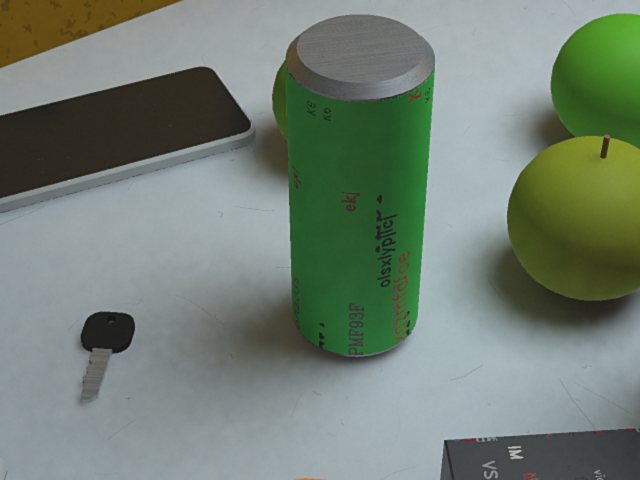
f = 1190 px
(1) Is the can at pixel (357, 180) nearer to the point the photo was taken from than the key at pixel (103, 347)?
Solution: Yes.
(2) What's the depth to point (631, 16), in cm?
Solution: 56.5
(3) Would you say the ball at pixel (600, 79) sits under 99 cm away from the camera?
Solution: Yes.
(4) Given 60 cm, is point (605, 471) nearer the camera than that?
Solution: Yes.
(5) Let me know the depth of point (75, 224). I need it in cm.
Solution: 55.4
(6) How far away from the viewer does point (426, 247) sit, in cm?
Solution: 54.0
